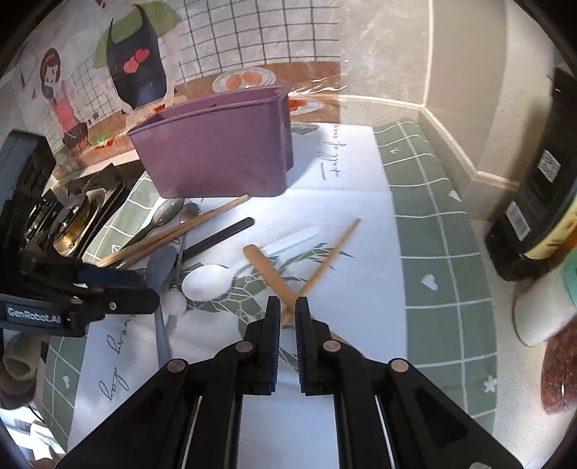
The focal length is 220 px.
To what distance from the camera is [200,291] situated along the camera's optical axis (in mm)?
176

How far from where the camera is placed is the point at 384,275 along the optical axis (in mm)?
170

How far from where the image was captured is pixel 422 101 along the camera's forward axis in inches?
10.46

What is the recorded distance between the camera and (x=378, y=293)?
161 mm

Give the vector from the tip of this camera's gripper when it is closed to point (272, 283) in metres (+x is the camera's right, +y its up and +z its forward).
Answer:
(-0.013, 0.006, 0.043)

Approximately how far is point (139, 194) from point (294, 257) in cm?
25.0

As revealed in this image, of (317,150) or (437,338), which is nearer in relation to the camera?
(437,338)

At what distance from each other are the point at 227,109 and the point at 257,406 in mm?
230

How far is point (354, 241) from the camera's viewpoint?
0.193m

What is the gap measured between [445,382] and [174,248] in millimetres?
266

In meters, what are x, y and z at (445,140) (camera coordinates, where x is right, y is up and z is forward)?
(0.202, 0.135, 0.208)

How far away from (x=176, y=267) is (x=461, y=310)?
0.829 feet

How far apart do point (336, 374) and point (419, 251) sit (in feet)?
0.511

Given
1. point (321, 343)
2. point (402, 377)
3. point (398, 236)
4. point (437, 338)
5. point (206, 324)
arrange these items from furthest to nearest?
point (398, 236) → point (206, 324) → point (437, 338) → point (321, 343) → point (402, 377)

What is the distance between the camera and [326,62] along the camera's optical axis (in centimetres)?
25.7

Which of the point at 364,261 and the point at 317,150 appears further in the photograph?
the point at 317,150

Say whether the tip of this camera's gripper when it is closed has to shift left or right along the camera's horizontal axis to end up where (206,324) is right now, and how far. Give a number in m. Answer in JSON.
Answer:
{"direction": "left", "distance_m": 0.066}

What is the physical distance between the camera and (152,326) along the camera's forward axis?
0.159 meters

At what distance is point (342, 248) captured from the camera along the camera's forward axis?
19.0 centimetres

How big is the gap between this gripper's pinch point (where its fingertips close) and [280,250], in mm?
75

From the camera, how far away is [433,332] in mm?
132

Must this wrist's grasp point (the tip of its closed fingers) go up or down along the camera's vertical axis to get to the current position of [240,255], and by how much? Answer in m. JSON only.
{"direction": "up", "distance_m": 0.027}

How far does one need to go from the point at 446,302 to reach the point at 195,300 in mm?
207

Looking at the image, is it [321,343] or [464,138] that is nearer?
[321,343]

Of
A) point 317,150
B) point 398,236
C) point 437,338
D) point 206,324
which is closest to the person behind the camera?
point 437,338

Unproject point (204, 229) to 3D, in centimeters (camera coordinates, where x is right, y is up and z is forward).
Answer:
(-8.9, 1.6, 22.4)

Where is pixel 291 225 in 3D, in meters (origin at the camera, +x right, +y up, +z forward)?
(0.004, 0.019, 0.212)
